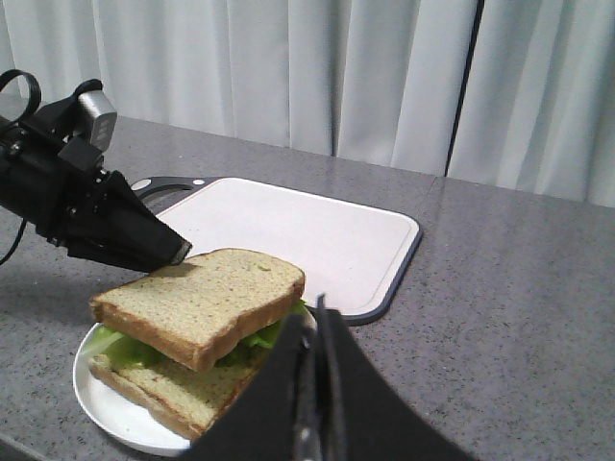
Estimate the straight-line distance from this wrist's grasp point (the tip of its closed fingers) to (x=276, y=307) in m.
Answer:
0.233

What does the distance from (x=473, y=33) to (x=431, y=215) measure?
27.4 centimetres

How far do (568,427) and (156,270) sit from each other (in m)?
0.330

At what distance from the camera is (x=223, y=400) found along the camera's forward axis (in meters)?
0.317

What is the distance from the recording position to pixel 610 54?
24.28 inches

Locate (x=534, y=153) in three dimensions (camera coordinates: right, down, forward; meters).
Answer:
(0.345, -0.099, 0.715)

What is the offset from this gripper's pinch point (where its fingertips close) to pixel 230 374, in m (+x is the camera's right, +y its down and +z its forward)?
(-0.056, 0.078, 0.221)

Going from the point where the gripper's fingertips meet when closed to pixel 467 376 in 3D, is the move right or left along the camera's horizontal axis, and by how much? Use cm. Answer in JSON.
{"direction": "right", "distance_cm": 12.6}

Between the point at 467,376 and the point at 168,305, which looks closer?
the point at 168,305

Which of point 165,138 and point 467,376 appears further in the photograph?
point 165,138

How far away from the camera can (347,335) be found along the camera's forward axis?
99 mm

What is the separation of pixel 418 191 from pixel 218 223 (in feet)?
1.023

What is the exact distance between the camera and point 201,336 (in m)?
0.300

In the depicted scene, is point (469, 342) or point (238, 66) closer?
point (469, 342)

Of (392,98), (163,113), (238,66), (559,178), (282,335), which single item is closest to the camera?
(282,335)

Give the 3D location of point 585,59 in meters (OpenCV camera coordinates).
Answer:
(0.370, -0.211, 0.627)

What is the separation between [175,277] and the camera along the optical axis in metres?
0.377

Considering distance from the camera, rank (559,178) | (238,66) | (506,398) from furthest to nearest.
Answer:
(238,66), (559,178), (506,398)

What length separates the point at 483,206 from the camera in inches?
26.56

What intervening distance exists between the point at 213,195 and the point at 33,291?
258 millimetres

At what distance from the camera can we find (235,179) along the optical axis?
0.703 m

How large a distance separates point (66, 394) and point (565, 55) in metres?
0.700

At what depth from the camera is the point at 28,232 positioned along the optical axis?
0.546 m

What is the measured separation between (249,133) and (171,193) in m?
0.272

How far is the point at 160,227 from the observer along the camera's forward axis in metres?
0.374

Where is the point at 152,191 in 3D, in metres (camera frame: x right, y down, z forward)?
(-0.204, -0.037, 0.636)

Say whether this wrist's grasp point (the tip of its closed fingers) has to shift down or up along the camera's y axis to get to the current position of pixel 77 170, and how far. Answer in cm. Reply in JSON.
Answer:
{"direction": "up", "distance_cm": 6.6}
